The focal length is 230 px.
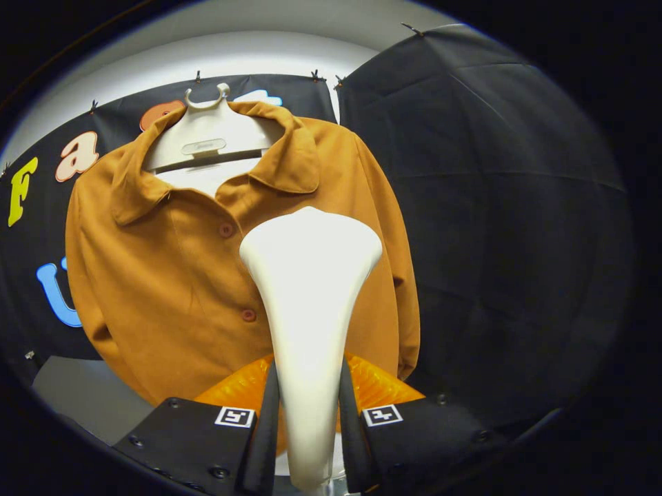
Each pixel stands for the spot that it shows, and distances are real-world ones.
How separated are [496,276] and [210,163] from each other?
0.683 meters

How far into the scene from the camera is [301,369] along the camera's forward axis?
10.2cm

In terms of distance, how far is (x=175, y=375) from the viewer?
0.180 m

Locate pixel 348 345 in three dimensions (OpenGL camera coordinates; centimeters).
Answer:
(2.3, -13.1, -24.3)

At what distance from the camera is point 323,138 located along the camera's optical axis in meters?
0.258

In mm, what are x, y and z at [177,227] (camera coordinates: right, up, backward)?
(-155, 26, -191)

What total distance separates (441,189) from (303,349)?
69.0cm

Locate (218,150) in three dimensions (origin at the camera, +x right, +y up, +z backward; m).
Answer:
(-0.124, 0.130, -0.211)

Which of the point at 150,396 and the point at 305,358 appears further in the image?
the point at 150,396

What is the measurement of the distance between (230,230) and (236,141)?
0.128 metres

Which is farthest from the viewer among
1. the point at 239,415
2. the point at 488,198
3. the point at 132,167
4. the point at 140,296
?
the point at 488,198

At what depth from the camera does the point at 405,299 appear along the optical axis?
30.3 centimetres

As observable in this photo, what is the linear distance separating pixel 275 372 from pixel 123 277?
20.9 cm

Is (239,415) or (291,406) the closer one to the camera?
(239,415)

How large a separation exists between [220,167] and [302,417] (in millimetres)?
267

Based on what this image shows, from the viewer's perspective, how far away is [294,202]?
0.786 feet

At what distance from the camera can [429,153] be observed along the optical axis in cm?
63.7

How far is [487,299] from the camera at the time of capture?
0.511m

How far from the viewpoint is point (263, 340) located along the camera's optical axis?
0.221m

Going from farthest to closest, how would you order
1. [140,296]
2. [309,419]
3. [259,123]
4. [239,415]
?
[259,123]
[140,296]
[309,419]
[239,415]

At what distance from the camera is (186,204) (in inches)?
7.51

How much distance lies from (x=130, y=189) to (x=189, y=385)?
27.1cm

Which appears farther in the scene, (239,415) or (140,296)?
(140,296)
